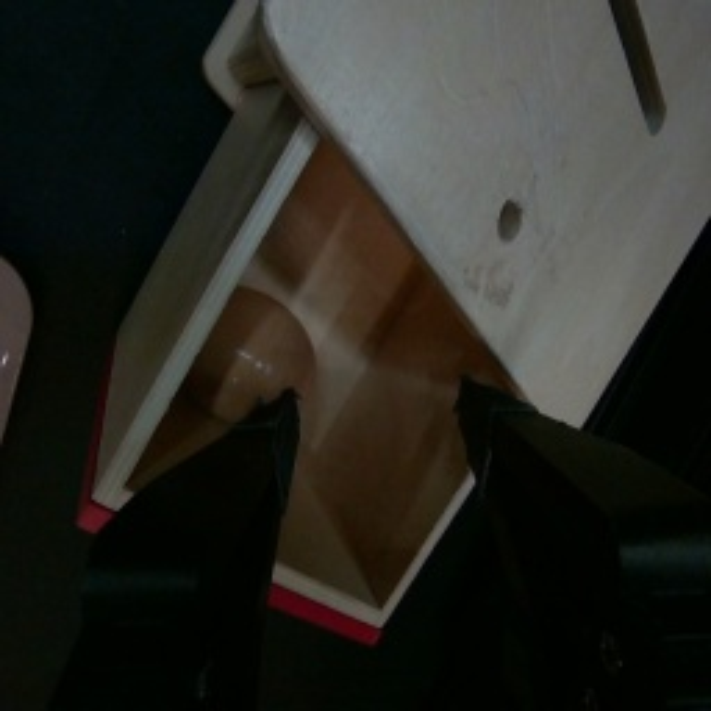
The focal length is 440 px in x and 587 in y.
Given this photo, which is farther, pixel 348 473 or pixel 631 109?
pixel 348 473

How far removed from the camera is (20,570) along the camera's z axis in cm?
20.6

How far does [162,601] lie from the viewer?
0.070 metres

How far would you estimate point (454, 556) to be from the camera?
32.8cm

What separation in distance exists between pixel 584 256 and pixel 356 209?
11.3 centimetres

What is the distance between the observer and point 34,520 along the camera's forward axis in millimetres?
203

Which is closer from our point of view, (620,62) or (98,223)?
(620,62)

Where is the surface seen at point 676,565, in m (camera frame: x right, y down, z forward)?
(0.053, 0.026, 0.071)

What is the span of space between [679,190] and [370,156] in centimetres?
12.3

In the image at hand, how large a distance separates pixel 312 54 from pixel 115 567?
0.086 m

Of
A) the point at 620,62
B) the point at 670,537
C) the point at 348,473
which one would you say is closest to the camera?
the point at 670,537

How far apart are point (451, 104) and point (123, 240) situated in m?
0.148

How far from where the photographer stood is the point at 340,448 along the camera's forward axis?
0.239 meters

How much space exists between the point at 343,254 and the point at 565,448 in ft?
0.497

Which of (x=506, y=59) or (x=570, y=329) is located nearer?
(x=506, y=59)

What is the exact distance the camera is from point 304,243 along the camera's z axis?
0.216 m

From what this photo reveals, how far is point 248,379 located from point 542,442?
12.0cm

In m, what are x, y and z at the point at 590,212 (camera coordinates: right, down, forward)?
(0.076, -0.034, 0.141)

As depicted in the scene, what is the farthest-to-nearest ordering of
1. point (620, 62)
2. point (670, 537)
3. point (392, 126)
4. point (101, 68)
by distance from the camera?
point (101, 68), point (620, 62), point (392, 126), point (670, 537)

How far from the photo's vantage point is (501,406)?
0.117 m

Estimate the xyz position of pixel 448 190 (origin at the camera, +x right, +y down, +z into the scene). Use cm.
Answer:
(2.5, -3.3, 11.8)

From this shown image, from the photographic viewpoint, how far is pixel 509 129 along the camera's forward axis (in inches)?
4.75

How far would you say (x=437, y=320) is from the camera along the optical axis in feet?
0.724
